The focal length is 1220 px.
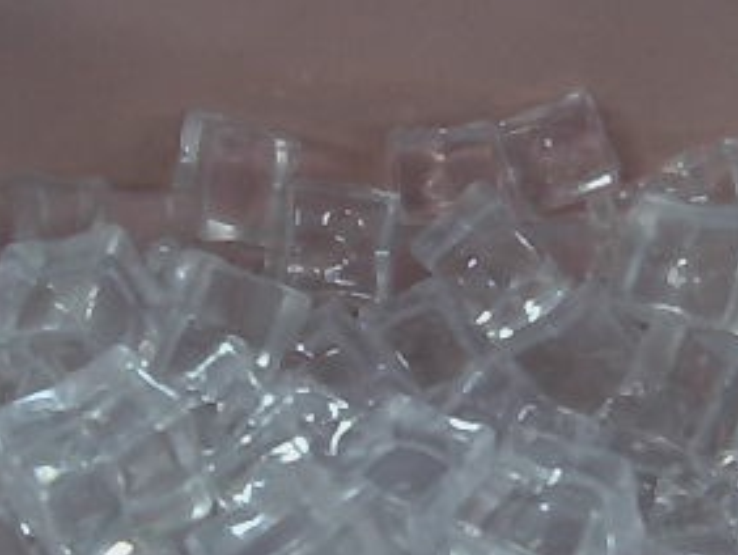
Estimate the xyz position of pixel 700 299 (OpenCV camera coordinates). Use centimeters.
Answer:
(6.2, 0.4, 22.7)

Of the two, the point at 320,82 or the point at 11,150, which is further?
the point at 320,82

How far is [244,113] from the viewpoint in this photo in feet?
0.850

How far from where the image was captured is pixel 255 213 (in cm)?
24.5

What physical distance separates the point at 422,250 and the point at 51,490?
0.093 metres

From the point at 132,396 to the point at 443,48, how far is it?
0.380 ft

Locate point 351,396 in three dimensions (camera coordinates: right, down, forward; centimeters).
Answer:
(-0.3, 2.1, 21.1)

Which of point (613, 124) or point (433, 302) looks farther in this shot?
point (613, 124)

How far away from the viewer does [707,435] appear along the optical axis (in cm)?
21.5

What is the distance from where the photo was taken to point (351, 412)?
204mm

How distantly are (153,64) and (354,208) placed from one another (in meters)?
0.049

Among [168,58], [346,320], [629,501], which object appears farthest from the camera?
[168,58]

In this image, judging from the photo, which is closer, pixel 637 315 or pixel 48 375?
pixel 48 375

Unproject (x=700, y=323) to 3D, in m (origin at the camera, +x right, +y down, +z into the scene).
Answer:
(0.061, 0.008, 0.224)

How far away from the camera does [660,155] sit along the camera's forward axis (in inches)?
10.24

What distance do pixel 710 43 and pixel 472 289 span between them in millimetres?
71

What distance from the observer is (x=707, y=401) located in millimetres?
218

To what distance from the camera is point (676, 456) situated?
8.34 inches

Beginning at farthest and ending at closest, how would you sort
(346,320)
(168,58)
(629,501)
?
(168,58)
(346,320)
(629,501)

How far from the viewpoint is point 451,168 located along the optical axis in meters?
0.261

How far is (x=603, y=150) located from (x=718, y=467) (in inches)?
3.04

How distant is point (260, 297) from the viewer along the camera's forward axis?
0.209 metres

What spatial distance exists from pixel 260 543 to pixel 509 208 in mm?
98
